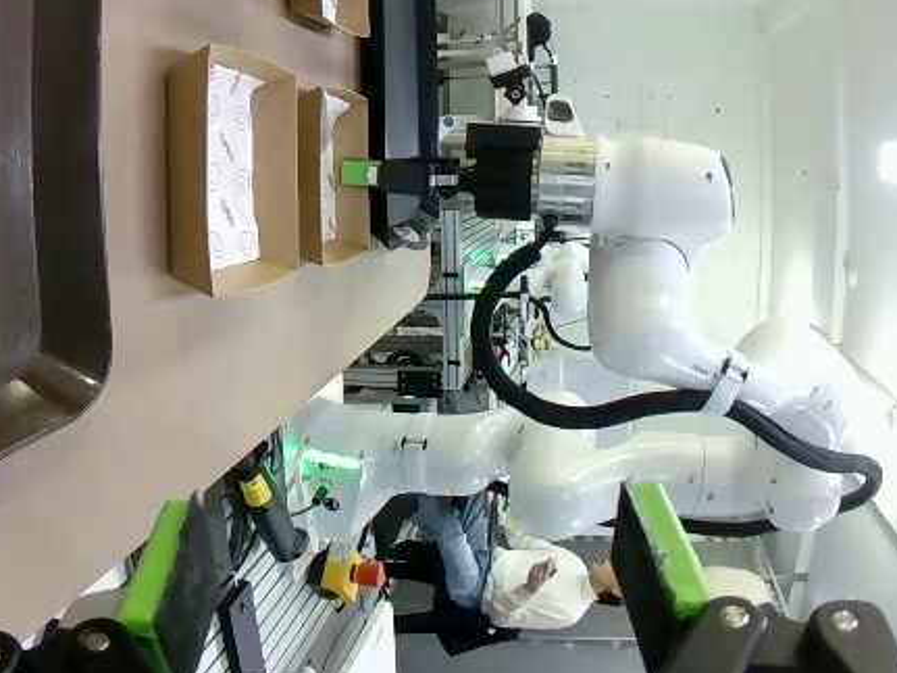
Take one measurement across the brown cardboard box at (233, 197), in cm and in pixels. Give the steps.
Physical size ≈ 15.7 cm
Endpoints: (230, 48), (235, 292)
Size in pixels = √((235 - 230)² + (292 - 48)²) = 244 px
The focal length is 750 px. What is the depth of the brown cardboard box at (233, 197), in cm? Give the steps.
Depth = focal length · physical size / size in pixels = 750 · 15.7 / 244 = 48.3 cm
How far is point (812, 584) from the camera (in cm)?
360.0
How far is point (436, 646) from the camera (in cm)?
373.4
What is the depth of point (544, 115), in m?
0.671
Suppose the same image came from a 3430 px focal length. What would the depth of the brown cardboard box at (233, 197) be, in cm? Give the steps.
Depth = focal length · physical size / size in pixels = 3430 · 15.7 / 244 = 220.7 cm
